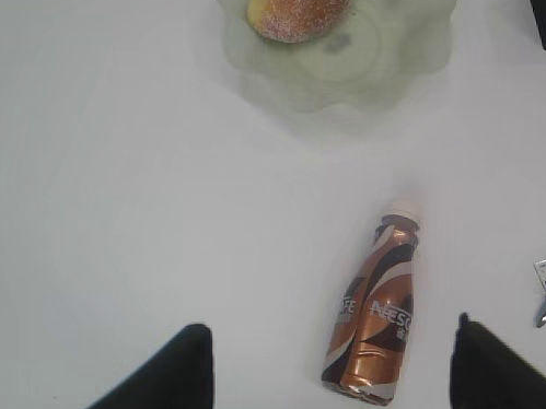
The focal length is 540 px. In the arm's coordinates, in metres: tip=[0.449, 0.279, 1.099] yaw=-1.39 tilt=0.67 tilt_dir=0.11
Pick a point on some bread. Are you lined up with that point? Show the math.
Bread: pixel (292, 8)
Spot straight below the gripper: (301, 381)
Offset right in the image: about -0.018 m
Offset up in the image: about 0.320 m
Image right, in the arm's axes = (cos(yaw), sin(yaw)) = (cos(-1.39), sin(-1.39)) = (0.180, -0.984)
Image up, in the arm's axes = (-sin(yaw), cos(yaw)) = (0.984, 0.180)
Move = offset right * image right + offset up * image up = -0.018 * (0.180, -0.984) + 0.320 * (0.984, 0.180) = (0.312, 0.075) m
Goal = tip + move = (0.449, 0.279) + (0.312, 0.075) = (0.761, 0.354) m
Length of the move = sqrt(0.312^2 + 0.075^2) = 0.321 m
Lined up (within 0.02 m)? 0.321 >= 0.02, so no
